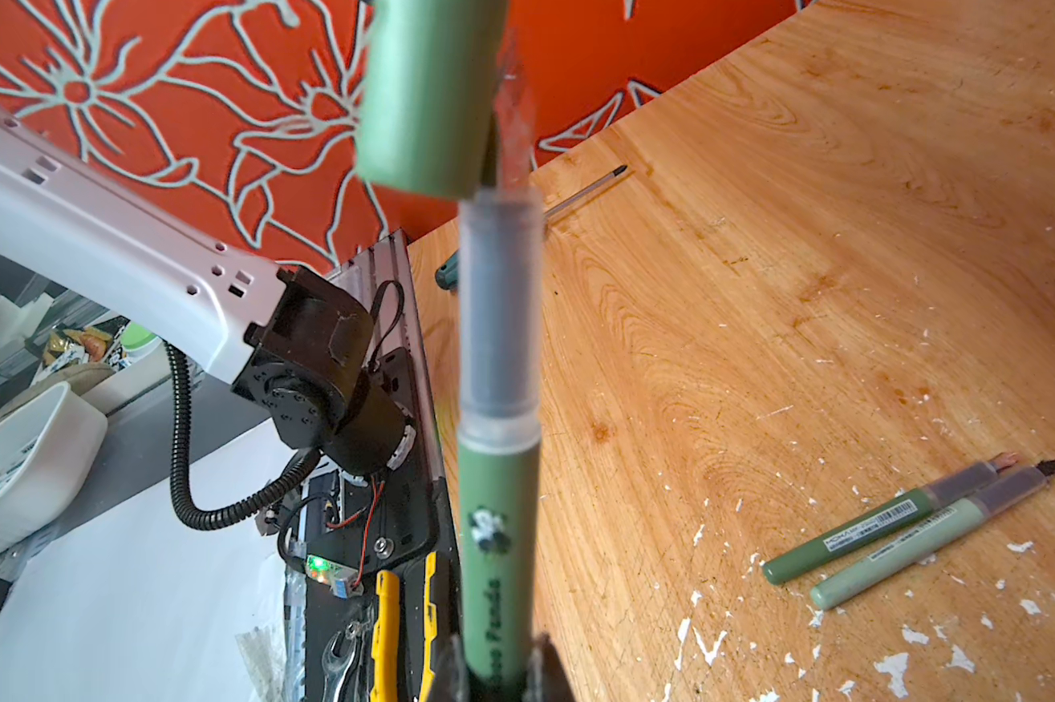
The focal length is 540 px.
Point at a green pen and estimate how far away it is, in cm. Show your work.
Position in the image: (930, 498)
Edge pixels: (766, 577), (1016, 455)
Size in the image = √((1016 − 766)² + (577 − 455)²) = 278 px
Actual size ≈ 12.5 cm
Depth = focal length × actual size / size in the image = 540 × 12.5 / 278 = 24.3 cm
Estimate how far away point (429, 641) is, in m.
0.313
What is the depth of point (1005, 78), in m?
0.395
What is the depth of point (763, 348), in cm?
34.8
